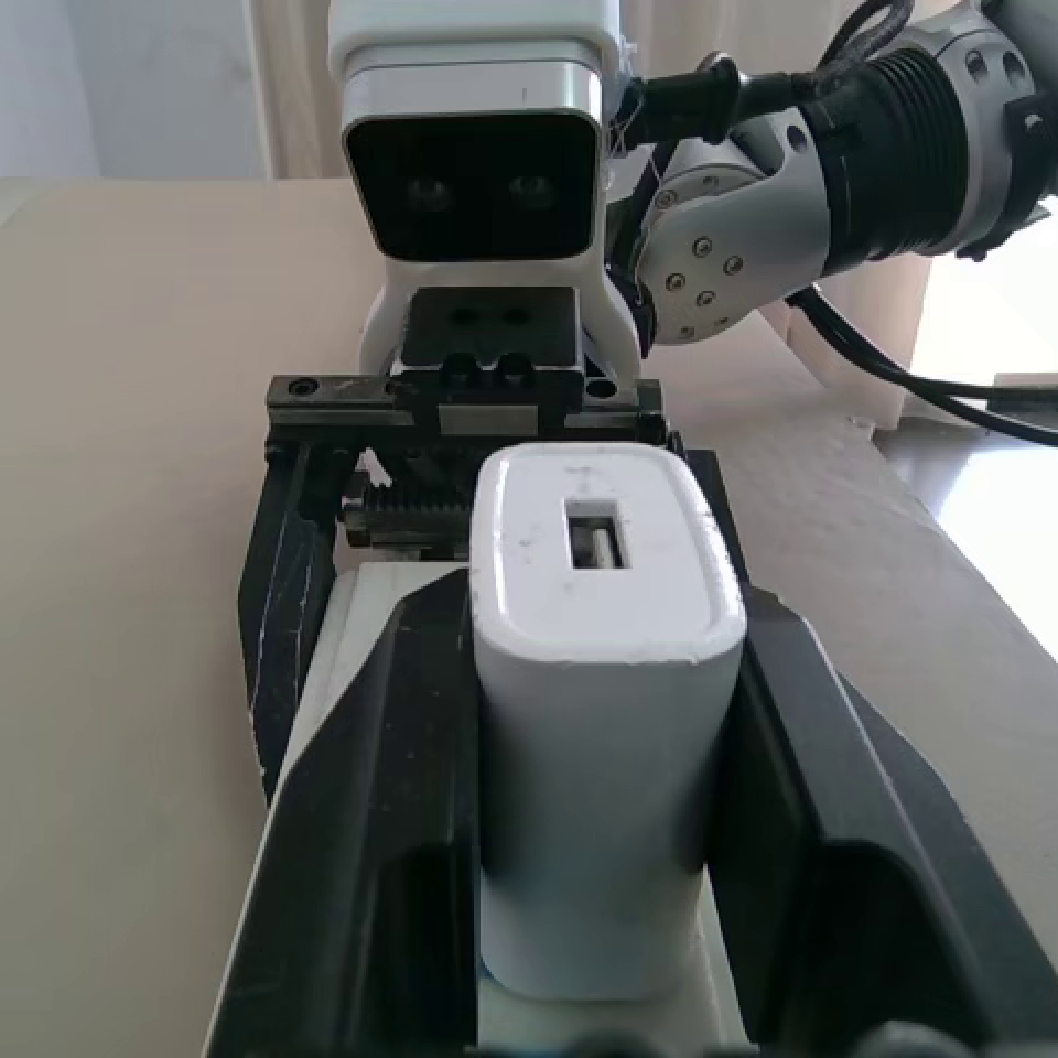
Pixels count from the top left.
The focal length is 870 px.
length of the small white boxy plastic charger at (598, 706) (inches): 2.2
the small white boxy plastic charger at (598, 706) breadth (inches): 0.8
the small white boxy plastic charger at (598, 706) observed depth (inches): 2.7
